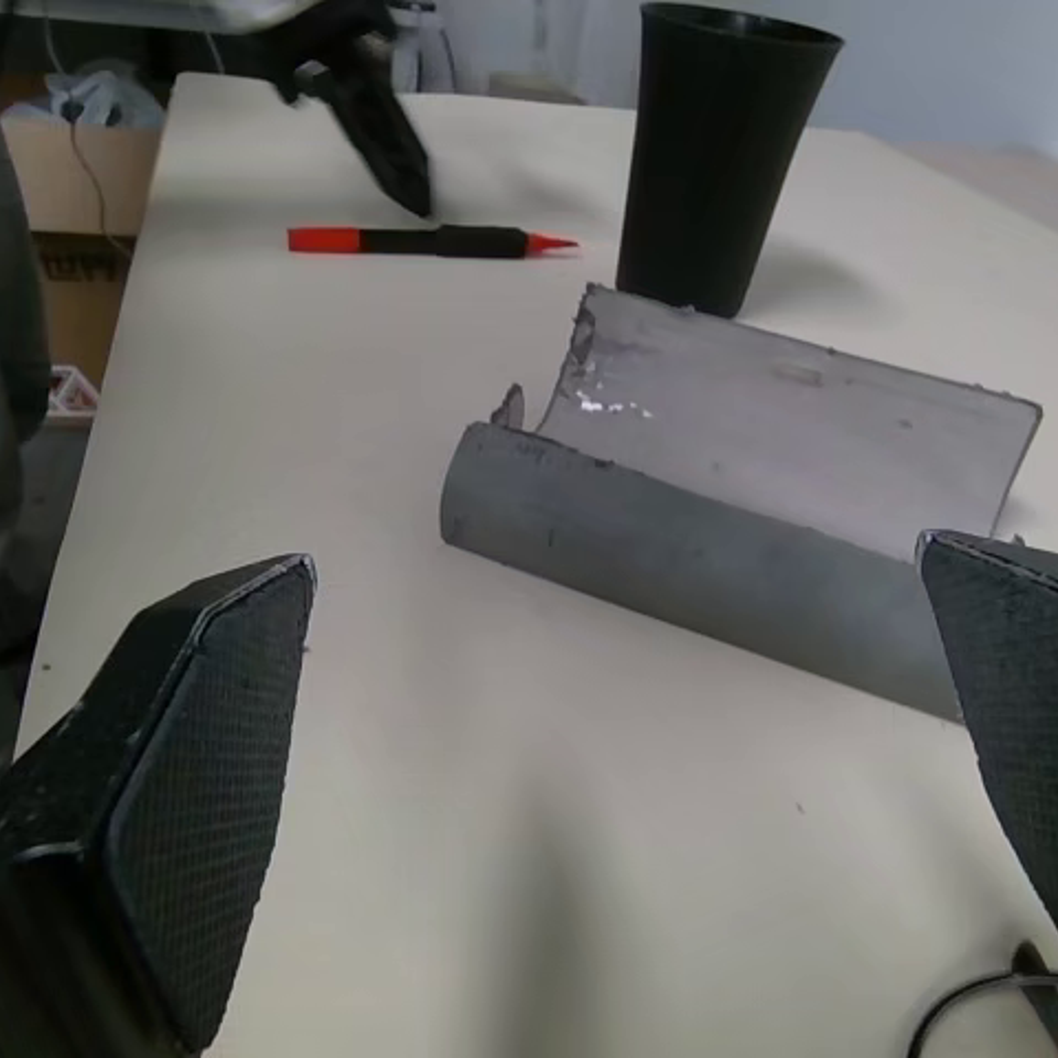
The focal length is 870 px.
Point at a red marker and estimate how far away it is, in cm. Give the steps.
Position in the image: (450, 241)
Edges: (289, 241), (571, 241)
Apparent size = 571 - 289 = 282 px
Actual size ≈ 14.4 cm
Depth = focal length × actual size / apparent size = 870 × 14.4 / 282 = 44.4 cm
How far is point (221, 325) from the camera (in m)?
0.338
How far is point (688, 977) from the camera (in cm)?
15.6
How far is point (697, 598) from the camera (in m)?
0.224
